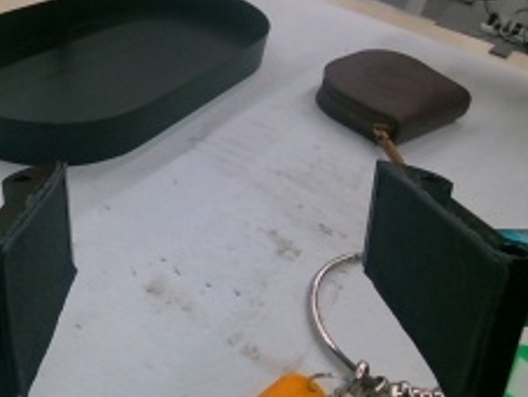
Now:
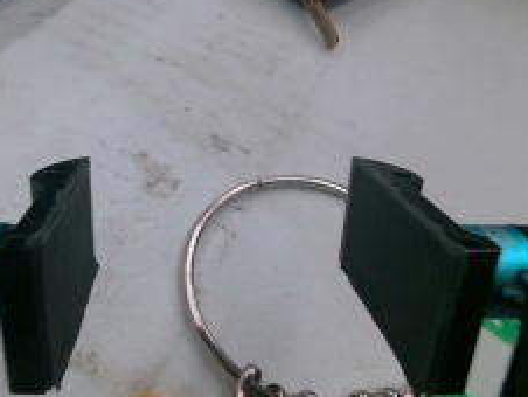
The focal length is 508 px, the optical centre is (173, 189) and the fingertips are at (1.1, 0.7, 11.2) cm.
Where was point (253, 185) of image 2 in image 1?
[351, 257]
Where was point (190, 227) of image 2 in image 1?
[310, 279]
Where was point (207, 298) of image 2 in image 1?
[327, 323]
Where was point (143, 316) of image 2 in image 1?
[286, 329]
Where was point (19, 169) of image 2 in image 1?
[195, 233]
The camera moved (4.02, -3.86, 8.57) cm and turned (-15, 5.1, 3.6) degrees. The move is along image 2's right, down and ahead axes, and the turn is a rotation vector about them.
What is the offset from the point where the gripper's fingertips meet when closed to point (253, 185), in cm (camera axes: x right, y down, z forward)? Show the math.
Same point in image 1: (351, 257)
Lens distortion: small
Without the rotation = (351, 257) rotated by (15, -5.1, -3.6) degrees = (301, 114)
Disparity in y = 114 − 185 = -71 px
Pixels from centre = 114 − 189 = -75 px
Depth = (focal length × move down − pixels from centre × move ahead) ÷ disparity = (508 × (-3.86) − (-75) × 8.57) ÷ (-71) = (-1960.88 − (-642.75)) ÷ (-71) = -1318.13 ÷ (-71) = 18.6 cm
Right of the camera = (x − centre x) × depth ÷ focal length = (253 − 173) × 18.6 ÷ 508 = 2.9 cm
Down from the camera = (y − centre y) × depth ÷ focal length = (185 − 189) × 18.6 ÷ 508 = -0.1 cm
From the fingertips = (right, down, depth) − fingertips = (2.9, -0.1, 18.6) − (1.1, 0.7, 11.2) = (1.8, -0.8, 7.4) cm
Between the fingers? no
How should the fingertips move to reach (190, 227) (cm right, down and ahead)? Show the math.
Same point in image 1: (310, 279)
Lens distortion: small
Without the rotation = (310, 279) rotated by (15, -5.1, -3.6) degrees = (262, 137)
Disparity in y = 137 − 227 = -90 px
Pixels from centre = 137 − 189 = -52 px
Depth = (focal length × move down − pixels from centre × move ahead) ÷ disparity = (508 × (-3.86) − (-52) × 8.57) ÷ (-90) = (-1960.88 − (-445.64)) ÷ (-90) = -1515.24 ÷ (-90) = 16.8 cm
Right of the camera = (x − centre x) × depth ÷ focal length = (190 − 173) × 16.8 ÷ 508 = 0.6 cm
Down from the camera = (y − centre y) × depth ÷ focal length = (227 − 189) × 16.8 ÷ 508 = 1.3 cm
From the fingertips = (right, down, depth) − fingertips = (0.6, 1.3, 16.8) − (1.1, 0.7, 11.2) = (-0.5, 0.6, 5.6) cm
Between the fingers? no
